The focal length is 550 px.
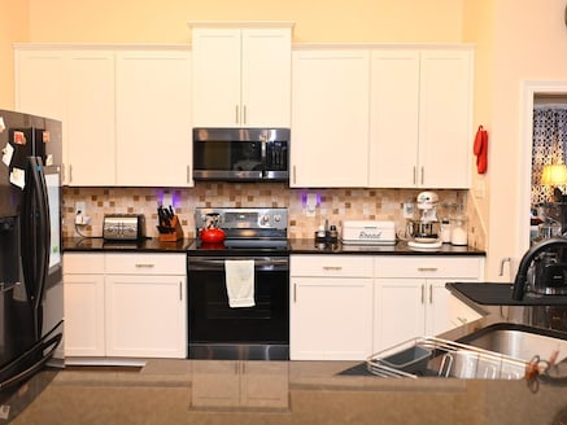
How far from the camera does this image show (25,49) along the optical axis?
3.97 meters

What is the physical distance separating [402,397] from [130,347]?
3276 millimetres

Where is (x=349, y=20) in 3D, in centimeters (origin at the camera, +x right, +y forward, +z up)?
(53, 439, 156)

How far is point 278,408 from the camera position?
0.92m

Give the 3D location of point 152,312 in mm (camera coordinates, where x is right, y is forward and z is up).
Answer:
(-937, 3871, -717)

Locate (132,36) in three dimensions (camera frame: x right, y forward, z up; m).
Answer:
(-1.23, 4.35, 1.44)

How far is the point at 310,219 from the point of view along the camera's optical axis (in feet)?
14.7

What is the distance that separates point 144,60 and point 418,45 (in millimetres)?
2043

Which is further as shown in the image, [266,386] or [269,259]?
[269,259]

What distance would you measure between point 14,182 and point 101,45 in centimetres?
196

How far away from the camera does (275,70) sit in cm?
398

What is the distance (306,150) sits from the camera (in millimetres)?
4105

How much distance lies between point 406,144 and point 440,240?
0.81 meters

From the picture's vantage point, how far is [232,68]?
396 cm

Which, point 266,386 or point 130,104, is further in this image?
point 130,104

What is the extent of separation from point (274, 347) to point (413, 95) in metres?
2.11

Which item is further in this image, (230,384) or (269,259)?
(269,259)

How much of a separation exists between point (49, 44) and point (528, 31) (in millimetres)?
3417

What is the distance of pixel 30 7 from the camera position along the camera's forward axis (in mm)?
4285

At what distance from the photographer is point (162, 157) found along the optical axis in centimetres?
408

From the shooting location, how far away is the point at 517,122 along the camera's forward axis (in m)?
3.80
